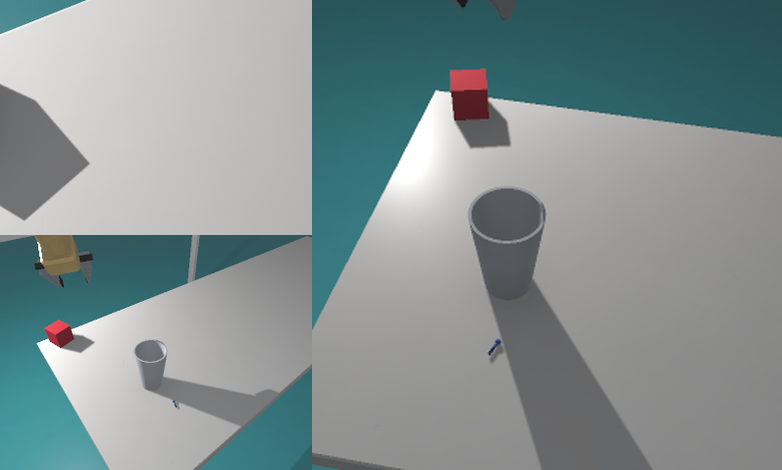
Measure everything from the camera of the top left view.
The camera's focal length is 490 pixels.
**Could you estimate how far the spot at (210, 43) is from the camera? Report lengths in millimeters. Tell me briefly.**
Along the camera's viewing axis, the spot at (210, 43) is 325 millimeters out.

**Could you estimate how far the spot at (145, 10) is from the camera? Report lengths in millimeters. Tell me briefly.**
Along the camera's viewing axis, the spot at (145, 10) is 322 millimeters out.

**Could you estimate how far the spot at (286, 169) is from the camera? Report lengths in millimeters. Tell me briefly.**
Along the camera's viewing axis, the spot at (286, 169) is 322 millimeters out.

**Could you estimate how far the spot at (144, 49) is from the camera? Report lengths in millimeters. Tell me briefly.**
Along the camera's viewing axis, the spot at (144, 49) is 319 millimeters out.

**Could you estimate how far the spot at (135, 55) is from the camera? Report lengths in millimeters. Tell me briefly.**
Along the camera's viewing axis, the spot at (135, 55) is 318 millimeters out.

